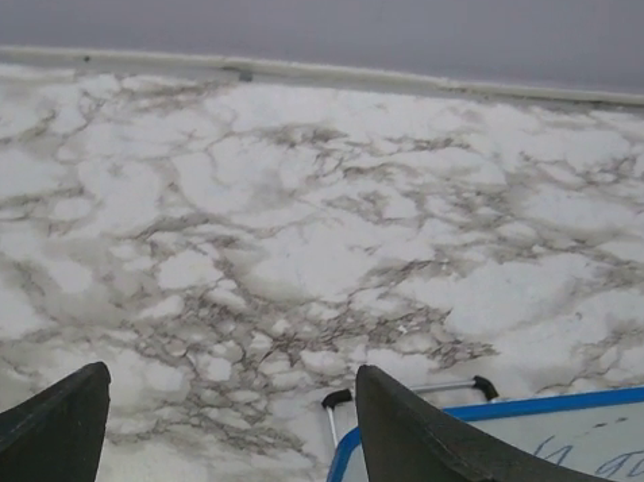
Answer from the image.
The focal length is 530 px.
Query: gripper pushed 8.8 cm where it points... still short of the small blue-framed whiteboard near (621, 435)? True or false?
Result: false
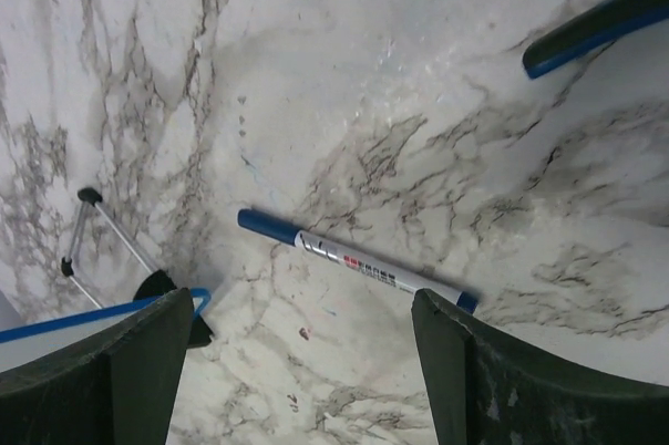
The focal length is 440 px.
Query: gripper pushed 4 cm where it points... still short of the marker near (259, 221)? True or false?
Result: true
